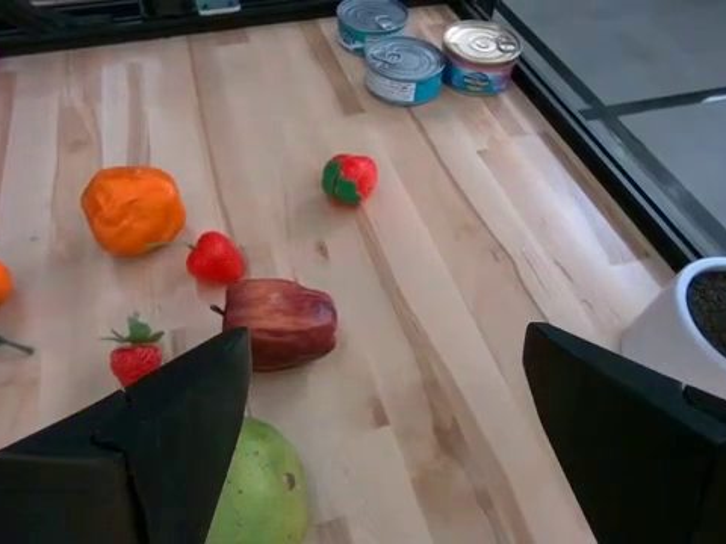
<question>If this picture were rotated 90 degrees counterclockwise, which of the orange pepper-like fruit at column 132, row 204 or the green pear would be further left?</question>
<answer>the orange pepper-like fruit</answer>
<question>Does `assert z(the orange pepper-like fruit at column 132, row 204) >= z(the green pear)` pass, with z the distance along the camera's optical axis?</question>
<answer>yes</answer>
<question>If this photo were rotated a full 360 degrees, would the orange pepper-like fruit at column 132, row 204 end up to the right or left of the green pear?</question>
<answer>left</answer>
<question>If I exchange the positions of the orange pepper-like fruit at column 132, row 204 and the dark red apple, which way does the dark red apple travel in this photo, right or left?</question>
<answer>left</answer>
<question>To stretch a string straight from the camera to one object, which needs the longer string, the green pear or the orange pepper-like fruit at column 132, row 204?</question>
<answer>the orange pepper-like fruit</answer>
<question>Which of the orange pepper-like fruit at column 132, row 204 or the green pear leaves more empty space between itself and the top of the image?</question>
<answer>the green pear</answer>
